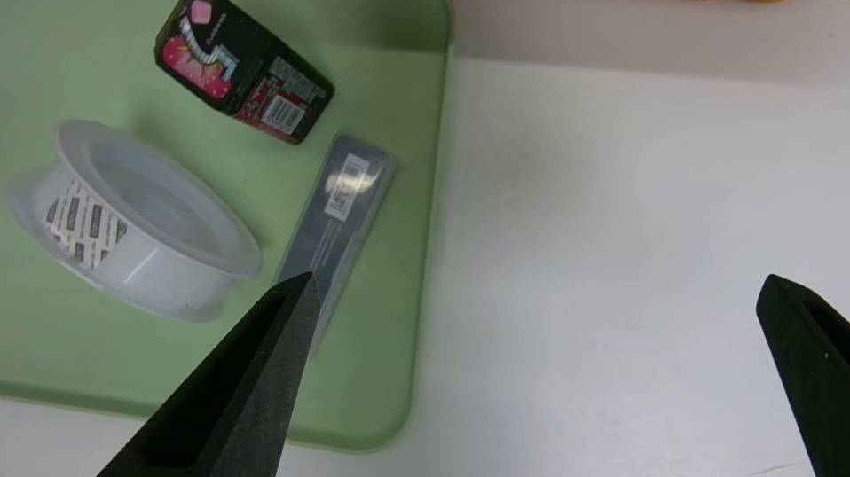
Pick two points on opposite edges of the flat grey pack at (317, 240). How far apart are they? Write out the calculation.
Real span ≈ 3.6 cm
Edge pixels: (295, 231), (356, 257)
Span in the image = √((356 - 295)² + (257 - 231)²) = 66 px
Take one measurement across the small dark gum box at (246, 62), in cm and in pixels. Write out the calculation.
Real span ≈ 4.1 cm
Edge pixels: (213, 107), (270, 31)
Span in the image = √((270 - 213)² + (107 - 31)²) = 95 px
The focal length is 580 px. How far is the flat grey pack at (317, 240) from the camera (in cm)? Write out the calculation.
Depth = focal length × real span / span in the image = 580 × 3.6 / 66 = 31.6 cm
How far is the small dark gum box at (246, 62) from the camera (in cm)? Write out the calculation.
Depth = focal length × real span / span in the image = 580 × 4.1 / 95 = 25.0 cm
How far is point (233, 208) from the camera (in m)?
0.332
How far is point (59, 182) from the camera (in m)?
0.242
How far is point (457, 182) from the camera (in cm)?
32.1
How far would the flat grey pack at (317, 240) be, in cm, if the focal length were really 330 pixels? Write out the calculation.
Depth = focal length × real span / span in the image = 330 × 3.6 / 66 = 18.0 cm
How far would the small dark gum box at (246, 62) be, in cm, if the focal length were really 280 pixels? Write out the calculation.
Depth = focal length × real span / span in the image = 280 × 4.1 / 95 = 12.1 cm
